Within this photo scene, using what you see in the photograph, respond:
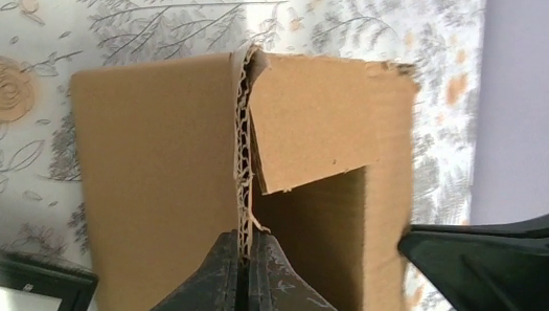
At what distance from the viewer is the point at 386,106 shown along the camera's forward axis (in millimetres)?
240

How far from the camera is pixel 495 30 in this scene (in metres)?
0.722

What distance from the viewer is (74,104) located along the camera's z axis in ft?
0.742

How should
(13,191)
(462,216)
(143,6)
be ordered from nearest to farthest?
(13,191) < (143,6) < (462,216)

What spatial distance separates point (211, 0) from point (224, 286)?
243 millimetres

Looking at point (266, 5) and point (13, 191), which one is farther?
point (266, 5)

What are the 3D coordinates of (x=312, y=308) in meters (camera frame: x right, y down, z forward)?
(0.007, 0.029, 0.083)

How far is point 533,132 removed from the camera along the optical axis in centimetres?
70.0

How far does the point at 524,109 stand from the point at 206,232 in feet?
2.226

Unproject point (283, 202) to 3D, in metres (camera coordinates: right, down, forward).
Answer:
(0.005, 0.028, 0.268)

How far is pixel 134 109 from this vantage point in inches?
7.71

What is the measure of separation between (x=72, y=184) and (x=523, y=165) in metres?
0.689

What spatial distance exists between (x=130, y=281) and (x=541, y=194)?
2.240 ft

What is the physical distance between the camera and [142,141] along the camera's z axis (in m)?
0.194

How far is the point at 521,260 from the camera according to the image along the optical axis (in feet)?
0.791

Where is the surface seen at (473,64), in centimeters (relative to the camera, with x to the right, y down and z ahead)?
(29.7, -13.5, 69.4)

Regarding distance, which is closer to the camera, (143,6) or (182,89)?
(182,89)

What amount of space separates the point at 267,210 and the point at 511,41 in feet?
1.981

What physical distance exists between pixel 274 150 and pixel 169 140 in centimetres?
5.0

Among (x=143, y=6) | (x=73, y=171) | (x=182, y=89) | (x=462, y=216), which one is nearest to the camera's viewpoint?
(x=182, y=89)

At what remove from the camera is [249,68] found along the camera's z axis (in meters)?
0.146

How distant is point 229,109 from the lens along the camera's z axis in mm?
158

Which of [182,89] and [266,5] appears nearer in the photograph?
[182,89]
